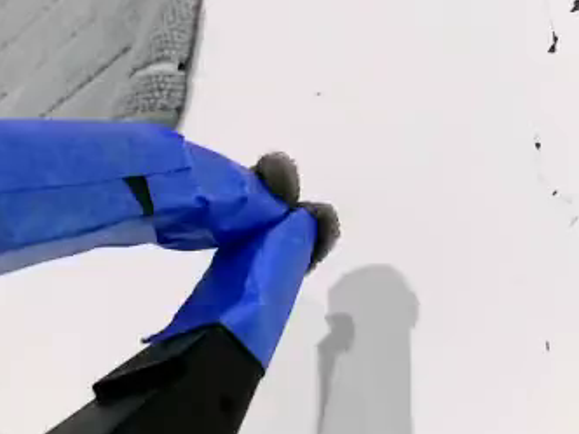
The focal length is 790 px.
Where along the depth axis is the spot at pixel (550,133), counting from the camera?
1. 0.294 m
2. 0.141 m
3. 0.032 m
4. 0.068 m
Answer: 2
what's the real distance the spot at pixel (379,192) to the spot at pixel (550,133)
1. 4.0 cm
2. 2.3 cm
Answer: 1
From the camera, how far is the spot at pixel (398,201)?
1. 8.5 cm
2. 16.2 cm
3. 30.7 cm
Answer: 2
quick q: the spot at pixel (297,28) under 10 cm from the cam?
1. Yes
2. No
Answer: 2
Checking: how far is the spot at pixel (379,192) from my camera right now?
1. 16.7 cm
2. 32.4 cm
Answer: 1
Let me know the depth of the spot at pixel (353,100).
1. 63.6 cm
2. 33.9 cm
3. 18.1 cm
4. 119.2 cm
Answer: 3
